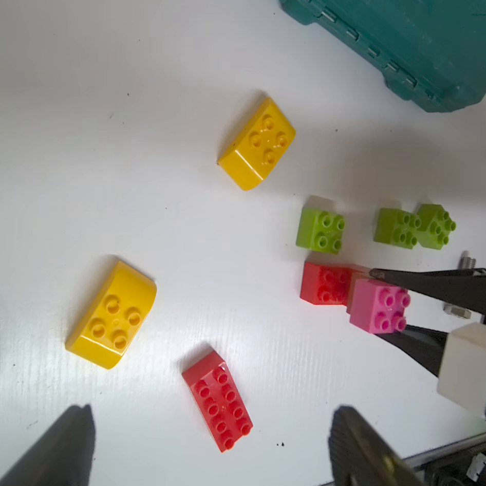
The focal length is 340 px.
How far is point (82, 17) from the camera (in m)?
0.21
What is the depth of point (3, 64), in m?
0.20
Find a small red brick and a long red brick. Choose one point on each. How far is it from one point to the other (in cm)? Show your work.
Small red brick: at (326, 282), depth ≈ 28.6 cm
Long red brick: at (216, 412), depth ≈ 25.4 cm
Difference across the image ≈ 12.5 cm
Depth difference = 28.6 − 25.4 = 3.2 cm
Straight-line distance = √(difference across the image² + depth difference²) = √(12.5² + 3.2²) = 12.9 cm
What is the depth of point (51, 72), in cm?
20.6
